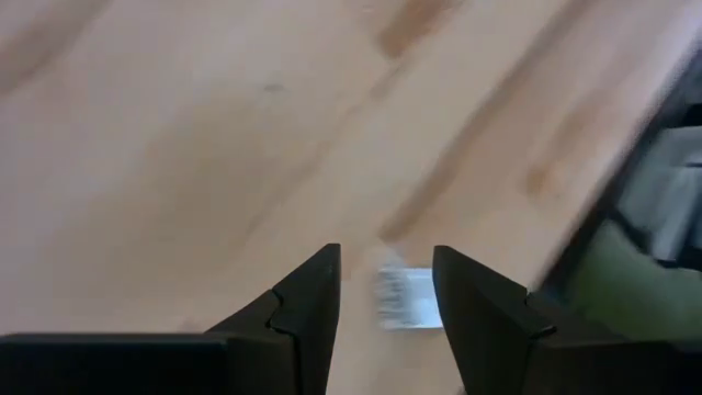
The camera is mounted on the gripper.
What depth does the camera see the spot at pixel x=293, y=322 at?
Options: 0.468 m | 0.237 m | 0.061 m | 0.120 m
0.061 m

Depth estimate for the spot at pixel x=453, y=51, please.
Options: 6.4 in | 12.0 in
6.4 in

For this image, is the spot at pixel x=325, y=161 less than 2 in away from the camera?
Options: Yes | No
No

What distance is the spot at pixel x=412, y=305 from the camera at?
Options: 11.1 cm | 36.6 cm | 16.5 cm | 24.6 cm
16.5 cm

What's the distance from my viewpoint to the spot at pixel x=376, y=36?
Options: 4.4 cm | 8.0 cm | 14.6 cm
14.6 cm

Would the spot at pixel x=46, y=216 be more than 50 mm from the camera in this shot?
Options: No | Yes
Yes

